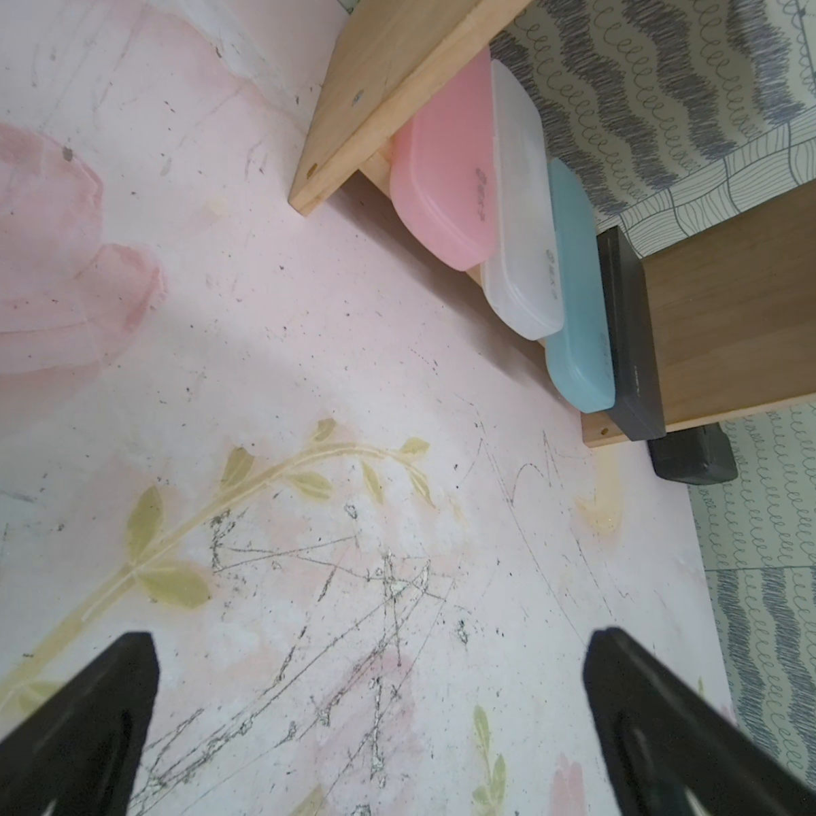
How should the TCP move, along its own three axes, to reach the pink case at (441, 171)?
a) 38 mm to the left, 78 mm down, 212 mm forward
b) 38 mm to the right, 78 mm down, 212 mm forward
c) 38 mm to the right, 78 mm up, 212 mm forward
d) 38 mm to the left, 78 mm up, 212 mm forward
c
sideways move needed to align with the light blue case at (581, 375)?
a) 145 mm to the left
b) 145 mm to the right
b
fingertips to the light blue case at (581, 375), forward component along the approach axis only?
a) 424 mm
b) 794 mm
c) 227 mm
c
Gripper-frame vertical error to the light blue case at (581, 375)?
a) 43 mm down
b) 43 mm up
a
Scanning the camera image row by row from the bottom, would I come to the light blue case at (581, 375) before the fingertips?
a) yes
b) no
b
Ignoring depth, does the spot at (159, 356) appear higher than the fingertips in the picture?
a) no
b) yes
b
